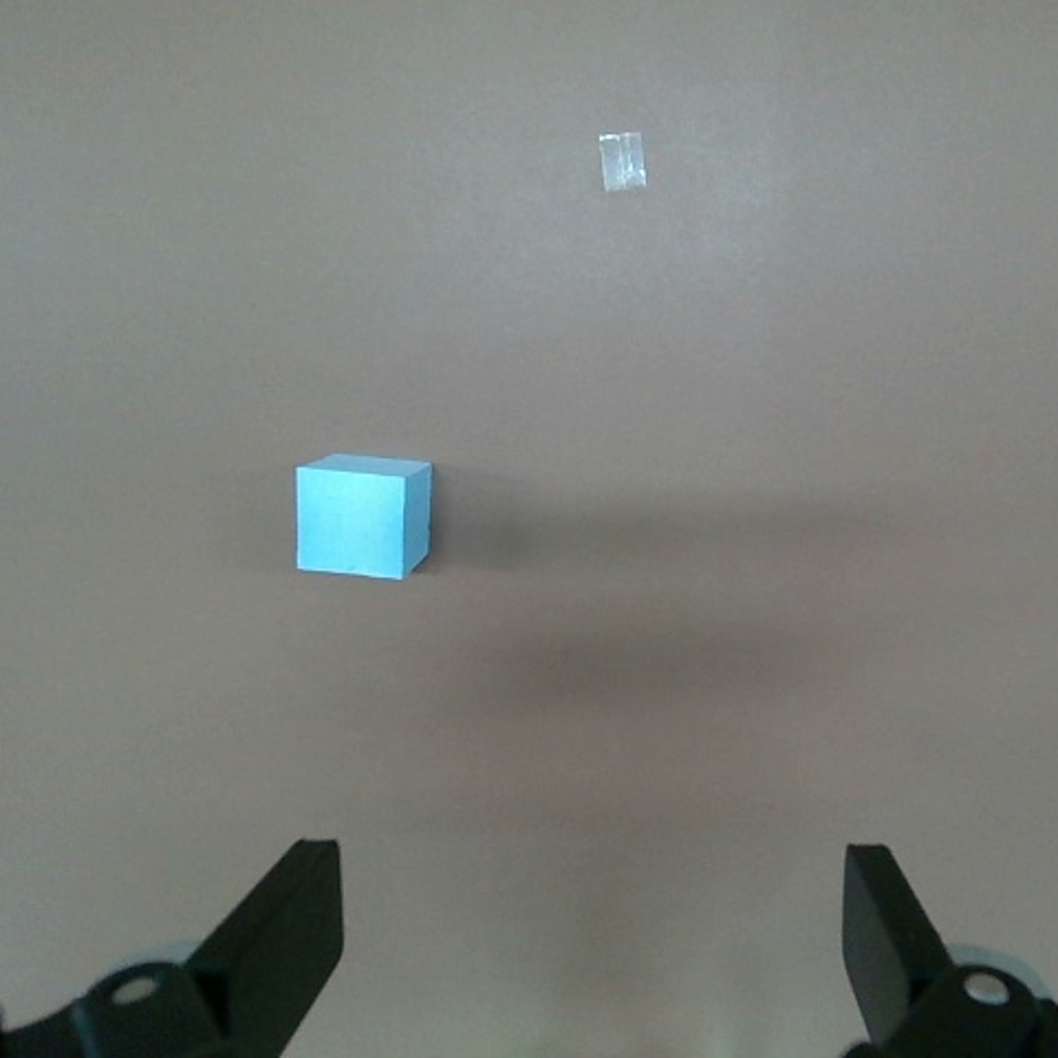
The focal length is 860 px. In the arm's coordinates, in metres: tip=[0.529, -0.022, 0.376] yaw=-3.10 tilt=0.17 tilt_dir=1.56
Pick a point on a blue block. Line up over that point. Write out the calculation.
Blue block: pixel (362, 505)
Where the gripper would land: (638, 481)
Error right in the picture ≈ -0.153 m
Error up in the picture ≈ -0.001 m
Picture right, in the arm's axes = (cos(yaw), sin(yaw)) = (cos(-3.10), sin(-3.10)) = (-0.999, -0.042)
Picture up, in the arm's axes = (-sin(yaw), cos(yaw)) = (0.042, -0.999)
Move = error right × picture right + error up × picture up = -0.153 × (-0.999, -0.042) + (-0.001) × (0.042, -0.999) = (0.153, 0.007) m
Goal = tip + move = (0.529, -0.022) + (0.153, 0.007) = (0.682, -0.015) m
Distance to move = √(0.153² + 0.007²) = 0.153 m
Lined up before moving (within 0.02 m)? 0.153 ≥ 0.02, so no
